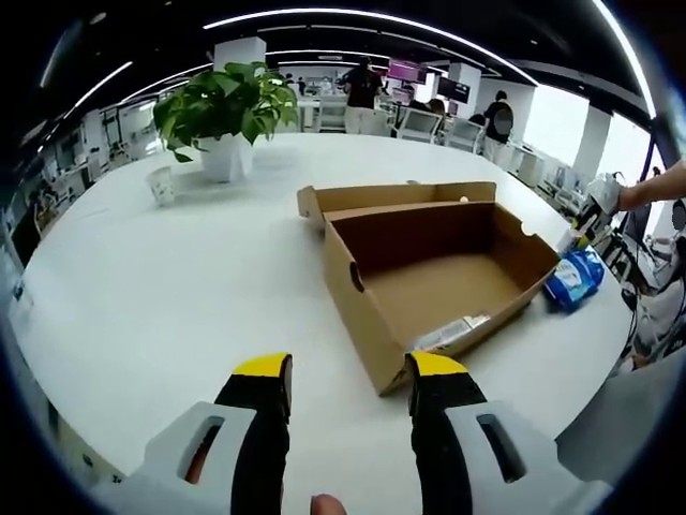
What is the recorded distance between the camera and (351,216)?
9.17 inches

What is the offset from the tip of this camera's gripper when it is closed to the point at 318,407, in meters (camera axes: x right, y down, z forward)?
(-0.026, 0.083, 0.042)

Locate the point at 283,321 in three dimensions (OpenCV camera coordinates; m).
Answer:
(-0.073, 0.071, 0.230)

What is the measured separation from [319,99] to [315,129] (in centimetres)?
46.1

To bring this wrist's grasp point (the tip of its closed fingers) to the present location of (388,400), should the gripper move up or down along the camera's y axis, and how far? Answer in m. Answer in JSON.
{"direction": "down", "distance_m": 0.082}

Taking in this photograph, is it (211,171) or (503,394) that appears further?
(211,171)

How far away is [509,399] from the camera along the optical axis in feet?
0.539

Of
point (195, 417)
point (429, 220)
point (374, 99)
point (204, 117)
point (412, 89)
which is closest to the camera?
point (195, 417)

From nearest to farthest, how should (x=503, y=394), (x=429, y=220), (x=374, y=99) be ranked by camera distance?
1. (x=503, y=394)
2. (x=429, y=220)
3. (x=374, y=99)

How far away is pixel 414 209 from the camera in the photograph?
0.260 meters

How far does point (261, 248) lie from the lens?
0.314m

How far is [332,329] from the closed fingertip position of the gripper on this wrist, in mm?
109

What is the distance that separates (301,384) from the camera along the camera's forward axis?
0.180m

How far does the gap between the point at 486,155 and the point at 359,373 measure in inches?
155.01

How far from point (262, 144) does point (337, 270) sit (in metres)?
0.799

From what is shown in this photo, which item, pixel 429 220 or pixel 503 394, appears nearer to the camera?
pixel 503 394

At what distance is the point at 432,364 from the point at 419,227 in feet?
0.712

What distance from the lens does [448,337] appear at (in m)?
0.196

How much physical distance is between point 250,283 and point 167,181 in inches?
14.86

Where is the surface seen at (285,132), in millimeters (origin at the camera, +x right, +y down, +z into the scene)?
(-882, -1660, 2648)

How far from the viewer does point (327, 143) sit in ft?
2.614

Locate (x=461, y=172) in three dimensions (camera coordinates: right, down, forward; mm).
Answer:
(400, -301, 711)

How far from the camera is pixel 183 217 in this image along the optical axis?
0.364 meters

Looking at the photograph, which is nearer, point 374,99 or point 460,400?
point 460,400

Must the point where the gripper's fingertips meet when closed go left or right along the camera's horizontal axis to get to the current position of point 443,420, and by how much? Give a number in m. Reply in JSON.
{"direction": "right", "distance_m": 0.032}

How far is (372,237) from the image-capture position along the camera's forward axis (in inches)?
10.26

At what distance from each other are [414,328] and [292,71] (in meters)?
6.612
